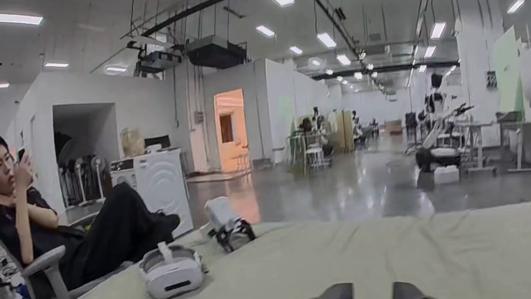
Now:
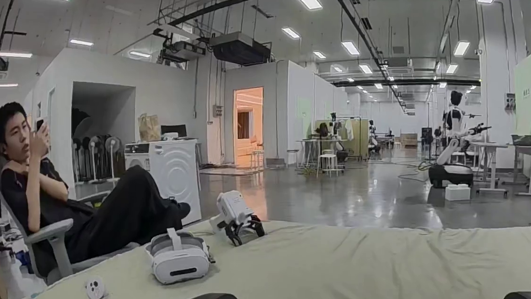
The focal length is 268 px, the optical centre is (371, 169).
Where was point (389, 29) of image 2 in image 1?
[363, 17]
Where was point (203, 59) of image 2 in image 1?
[180, 67]
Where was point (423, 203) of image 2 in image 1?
[414, 188]
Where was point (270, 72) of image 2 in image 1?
[248, 72]
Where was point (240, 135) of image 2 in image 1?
[224, 139]
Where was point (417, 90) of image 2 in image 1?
[397, 76]
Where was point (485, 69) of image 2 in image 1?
[464, 49]
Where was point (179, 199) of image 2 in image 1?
[168, 211]
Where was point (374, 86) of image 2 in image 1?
[354, 76]
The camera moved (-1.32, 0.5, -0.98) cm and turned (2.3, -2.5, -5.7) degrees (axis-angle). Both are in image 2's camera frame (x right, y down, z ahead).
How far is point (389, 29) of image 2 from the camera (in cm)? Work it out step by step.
In image 1: (363, 17)
Lens distortion: too large to triangulate
Depth ≈ 713.3 cm
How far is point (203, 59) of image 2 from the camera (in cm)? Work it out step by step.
In image 1: (180, 67)
Lens distortion: too large to triangulate
Depth ≈ 630.0 cm
